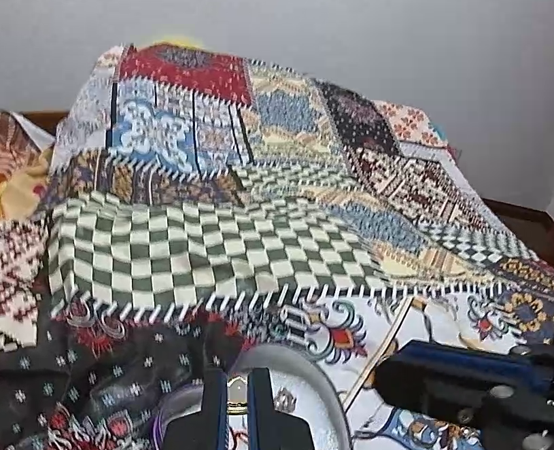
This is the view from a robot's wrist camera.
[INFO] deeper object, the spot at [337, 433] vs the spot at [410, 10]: The spot at [410, 10]
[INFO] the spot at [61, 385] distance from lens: 19.2 cm
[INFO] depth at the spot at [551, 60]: 158.9 cm
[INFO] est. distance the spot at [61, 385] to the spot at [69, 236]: 12.2 cm
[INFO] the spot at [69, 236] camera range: 27.8 cm
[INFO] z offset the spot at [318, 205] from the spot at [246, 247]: 14.3 cm
